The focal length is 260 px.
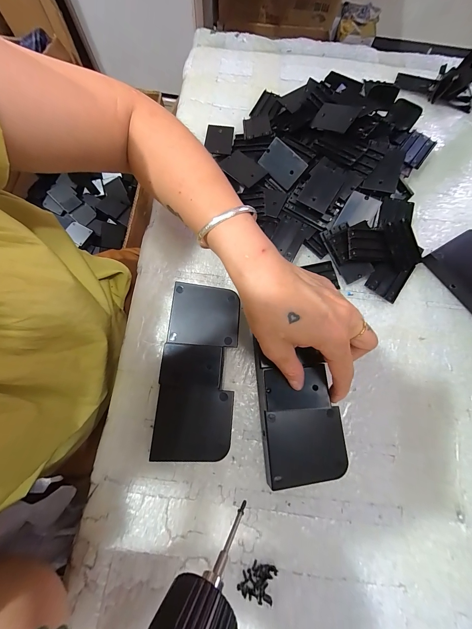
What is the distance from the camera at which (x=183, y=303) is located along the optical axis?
0.279 meters

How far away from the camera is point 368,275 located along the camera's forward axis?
0.994ft

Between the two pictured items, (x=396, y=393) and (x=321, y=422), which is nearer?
(x=321, y=422)

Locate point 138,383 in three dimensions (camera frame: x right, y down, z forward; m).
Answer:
(-0.101, 0.067, 0.281)

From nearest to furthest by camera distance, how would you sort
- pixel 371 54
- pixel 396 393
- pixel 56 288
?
pixel 56 288 < pixel 396 393 < pixel 371 54

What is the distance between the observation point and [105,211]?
90.2 cm

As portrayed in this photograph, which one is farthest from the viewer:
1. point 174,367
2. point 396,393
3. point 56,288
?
point 396,393

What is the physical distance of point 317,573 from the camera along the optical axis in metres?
0.257

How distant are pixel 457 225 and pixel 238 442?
367 mm

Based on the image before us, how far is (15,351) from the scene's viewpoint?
0.195m

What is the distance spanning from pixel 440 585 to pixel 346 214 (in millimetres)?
358

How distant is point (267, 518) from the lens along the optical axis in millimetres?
267

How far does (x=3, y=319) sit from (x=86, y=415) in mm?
139

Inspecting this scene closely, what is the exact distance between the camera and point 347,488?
0.273 metres

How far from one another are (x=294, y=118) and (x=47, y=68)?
10.98 inches

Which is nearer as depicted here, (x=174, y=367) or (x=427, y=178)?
(x=174, y=367)

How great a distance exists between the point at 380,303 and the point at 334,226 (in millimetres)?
105

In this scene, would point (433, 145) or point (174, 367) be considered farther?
point (433, 145)

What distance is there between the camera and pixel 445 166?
0.341m

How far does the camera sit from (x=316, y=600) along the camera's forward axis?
25.5cm

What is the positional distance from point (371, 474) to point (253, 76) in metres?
0.530

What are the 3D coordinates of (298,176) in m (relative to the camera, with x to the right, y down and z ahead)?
(0.076, -0.171, 0.305)

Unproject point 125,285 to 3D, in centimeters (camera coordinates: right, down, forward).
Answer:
(-17.1, -4.9, 40.0)
